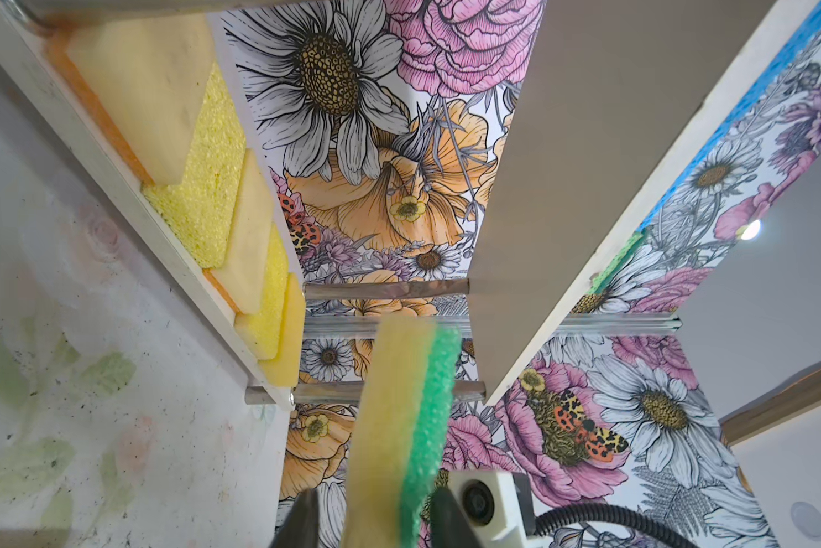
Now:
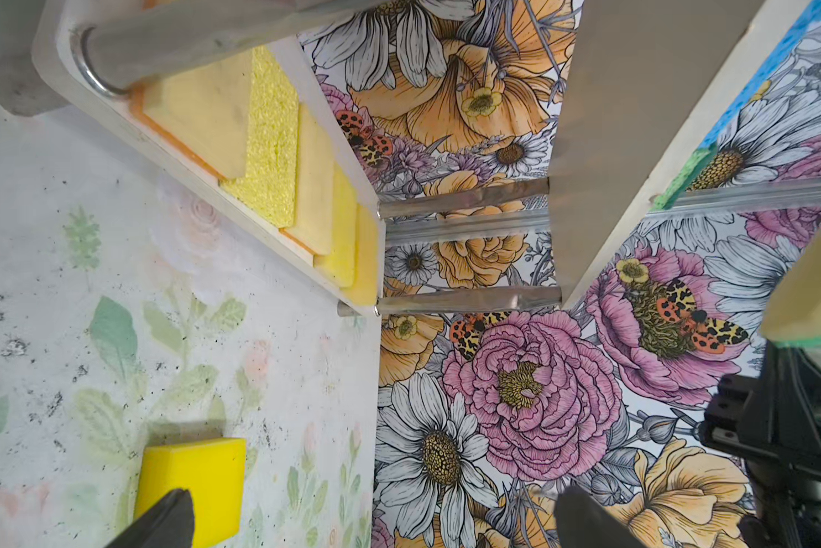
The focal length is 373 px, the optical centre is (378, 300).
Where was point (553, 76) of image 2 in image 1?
[468, 197]
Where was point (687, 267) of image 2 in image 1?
[574, 379]
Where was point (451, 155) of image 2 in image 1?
[376, 253]
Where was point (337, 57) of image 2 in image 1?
[278, 141]
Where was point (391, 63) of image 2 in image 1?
[330, 158]
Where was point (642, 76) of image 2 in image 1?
[583, 167]
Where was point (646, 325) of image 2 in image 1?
[547, 432]
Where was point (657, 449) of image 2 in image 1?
out of view
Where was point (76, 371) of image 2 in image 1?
out of view
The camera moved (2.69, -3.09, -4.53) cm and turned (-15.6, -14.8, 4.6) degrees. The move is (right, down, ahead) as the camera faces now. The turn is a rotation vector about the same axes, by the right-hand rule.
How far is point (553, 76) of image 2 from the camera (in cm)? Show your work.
In image 1: (468, 197)
Lens distortion: small, but non-square pixels can throw off triangulation
Depth ≈ 59.0 cm
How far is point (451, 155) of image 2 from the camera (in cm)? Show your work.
In image 1: (376, 253)
Lens distortion: small, but non-square pixels can throw off triangulation
Depth ≈ 75.9 cm
